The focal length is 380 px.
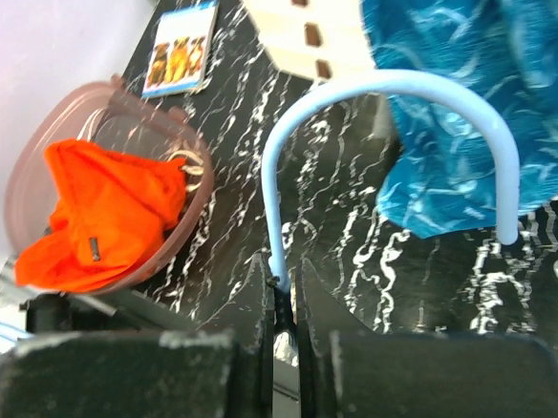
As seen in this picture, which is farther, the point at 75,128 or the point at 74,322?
the point at 75,128

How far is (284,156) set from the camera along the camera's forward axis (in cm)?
66.1

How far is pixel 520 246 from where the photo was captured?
0.486m

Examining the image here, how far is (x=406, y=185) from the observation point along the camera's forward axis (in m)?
0.521

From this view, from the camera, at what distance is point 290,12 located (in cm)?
55.0

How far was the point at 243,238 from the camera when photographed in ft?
2.100

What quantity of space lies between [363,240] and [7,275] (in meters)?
0.762

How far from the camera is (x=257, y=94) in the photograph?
0.730 meters

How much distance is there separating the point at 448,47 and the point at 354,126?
33.9 centimetres

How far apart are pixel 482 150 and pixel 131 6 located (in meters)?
0.902

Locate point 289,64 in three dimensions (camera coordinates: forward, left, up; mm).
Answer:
(688, -19, 265)

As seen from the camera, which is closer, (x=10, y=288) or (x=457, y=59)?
(x=457, y=59)

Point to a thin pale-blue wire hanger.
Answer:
[394,78]

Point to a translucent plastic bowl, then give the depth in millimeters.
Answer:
[126, 116], 811 millimeters

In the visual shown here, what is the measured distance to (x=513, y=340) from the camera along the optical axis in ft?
0.108

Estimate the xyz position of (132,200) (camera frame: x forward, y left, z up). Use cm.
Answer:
(60.6, 23.4, 1.3)

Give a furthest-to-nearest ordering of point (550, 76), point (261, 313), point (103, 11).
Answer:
1. point (103, 11)
2. point (550, 76)
3. point (261, 313)

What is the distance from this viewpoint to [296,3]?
518 millimetres

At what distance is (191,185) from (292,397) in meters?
0.396
